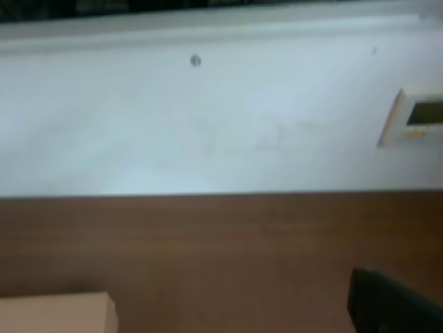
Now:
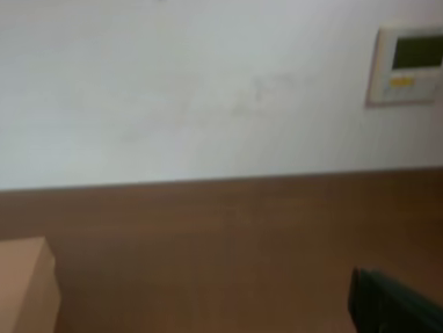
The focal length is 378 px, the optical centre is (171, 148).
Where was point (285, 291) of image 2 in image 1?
[284, 321]
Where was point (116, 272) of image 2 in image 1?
[157, 293]
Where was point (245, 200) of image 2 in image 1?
[260, 221]
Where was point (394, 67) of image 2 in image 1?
[409, 123]
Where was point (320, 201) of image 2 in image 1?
[324, 227]
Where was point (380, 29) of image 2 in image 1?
[401, 90]
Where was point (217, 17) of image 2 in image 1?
[247, 80]
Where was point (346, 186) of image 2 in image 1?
[349, 210]
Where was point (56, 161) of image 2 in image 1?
[100, 177]
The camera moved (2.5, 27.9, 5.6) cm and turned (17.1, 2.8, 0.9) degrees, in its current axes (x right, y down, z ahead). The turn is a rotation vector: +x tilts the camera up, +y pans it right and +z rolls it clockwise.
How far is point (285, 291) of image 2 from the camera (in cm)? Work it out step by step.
Same point in image 1: (284, 321)
Lens distortion: small
With the camera's turn undone = (284, 321) rotated by (-17.1, -2.8, -0.9) degrees = (290, 478)
Shift in y = 478 - 291 = 187 px
Pixels from centre = 478 - 148 = 330 px
Depth = (focal length * move down - pixels from centre * move ahead) / shift = (378 * 27.9 - 330 * 5.6) / 187 = (10546.2 - 1848) / 187 = 8698.2 / 187 = 46.5 cm
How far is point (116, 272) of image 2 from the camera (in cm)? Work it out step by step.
Same point in image 1: (157, 293)
Lens distortion: small
With the camera's turn undone = (157, 293) rotated by (-17.1, -2.8, -0.9) degrees = (138, 445)
Shift in y = 445 - 272 = 173 px
Pixels from centre = 445 - 148 = 297 px
Depth = (focal length * move down - pixels from centre * move ahead) / shift = (378 * 27.9 - 297 * 5.6) / 173 = (10546.2 - 1663.2) / 173 = 8883 / 173 = 51.3 cm
